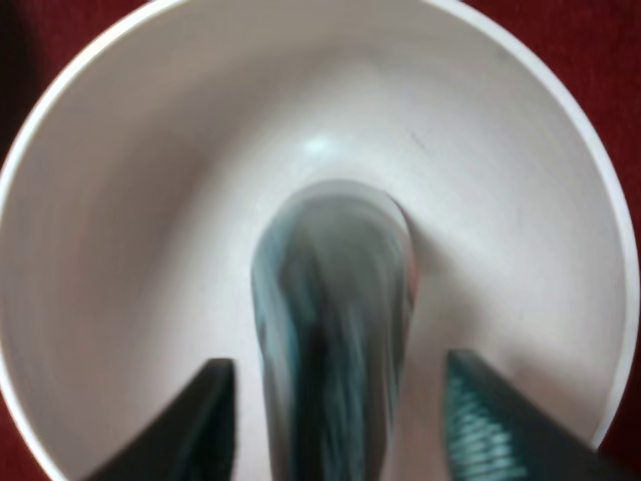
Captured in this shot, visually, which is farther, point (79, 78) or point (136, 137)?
point (136, 137)

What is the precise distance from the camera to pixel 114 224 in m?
0.176

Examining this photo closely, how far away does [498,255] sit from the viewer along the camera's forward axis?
187mm

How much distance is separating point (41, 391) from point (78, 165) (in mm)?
57

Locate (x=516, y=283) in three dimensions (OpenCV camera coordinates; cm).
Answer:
(5.7, 1.2, 18.1)

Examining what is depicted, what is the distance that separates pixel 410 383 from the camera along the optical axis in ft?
0.661

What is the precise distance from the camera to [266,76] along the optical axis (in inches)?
6.94

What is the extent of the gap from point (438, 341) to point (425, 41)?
0.318 feet

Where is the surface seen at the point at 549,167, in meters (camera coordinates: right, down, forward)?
(0.058, -0.019, 0.157)

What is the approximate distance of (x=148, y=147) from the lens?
6.80 inches

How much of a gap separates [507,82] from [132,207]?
109 millimetres

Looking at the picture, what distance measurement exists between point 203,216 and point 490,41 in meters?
0.108

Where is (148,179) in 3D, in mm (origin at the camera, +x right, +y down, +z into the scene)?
(-51, -18, 180)

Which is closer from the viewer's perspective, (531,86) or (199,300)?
(531,86)

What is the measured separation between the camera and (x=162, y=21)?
5.47 inches

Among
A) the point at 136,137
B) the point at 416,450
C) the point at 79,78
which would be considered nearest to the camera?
the point at 79,78

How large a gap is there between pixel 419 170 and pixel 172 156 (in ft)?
0.256

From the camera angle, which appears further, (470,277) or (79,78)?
(470,277)

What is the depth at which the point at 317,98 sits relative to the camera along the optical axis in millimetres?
189

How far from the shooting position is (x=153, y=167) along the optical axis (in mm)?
180

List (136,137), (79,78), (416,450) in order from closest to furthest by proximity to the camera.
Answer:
(79,78)
(136,137)
(416,450)

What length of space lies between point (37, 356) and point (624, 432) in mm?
194

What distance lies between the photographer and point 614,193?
5.59 inches
